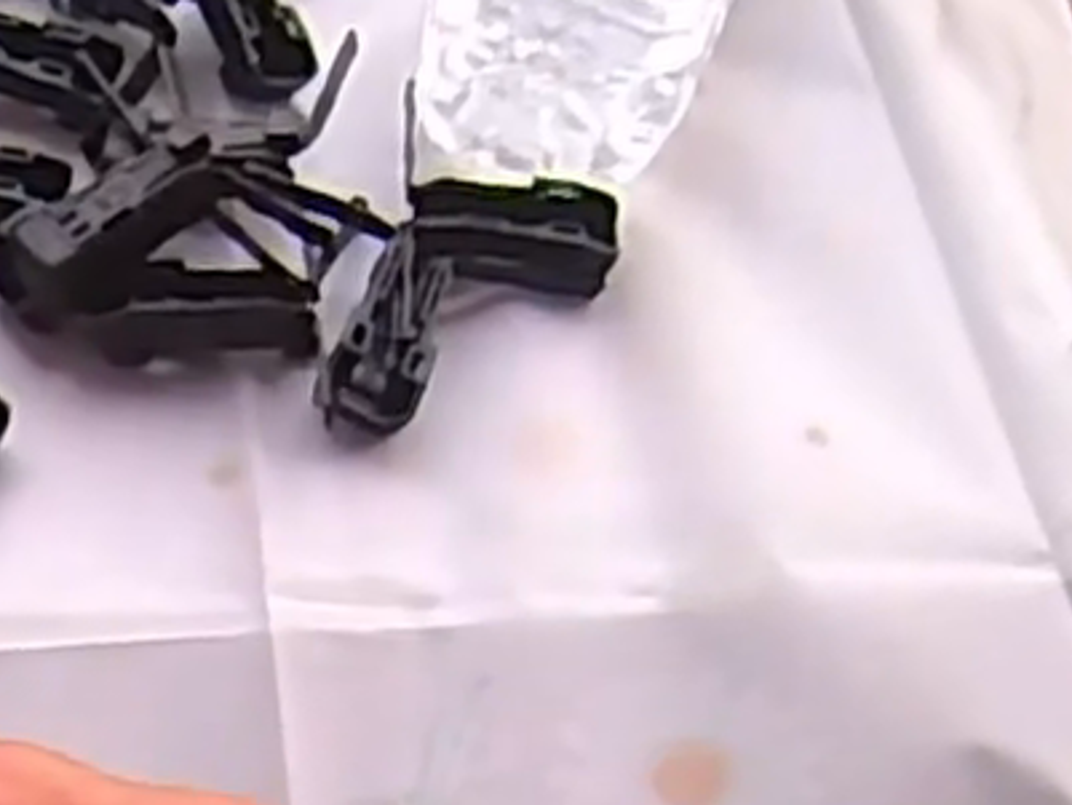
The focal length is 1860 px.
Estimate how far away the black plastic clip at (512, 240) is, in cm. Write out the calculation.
Endpoints: (411, 219), (619, 250)
Real span ≈ 4.7 cm
Apparent span = √((619 - 411)² + (250 - 219)²) = 210 px
Depth = focal length · real span / apparent span = 1860 · 4.7 / 210 = 41.6 cm
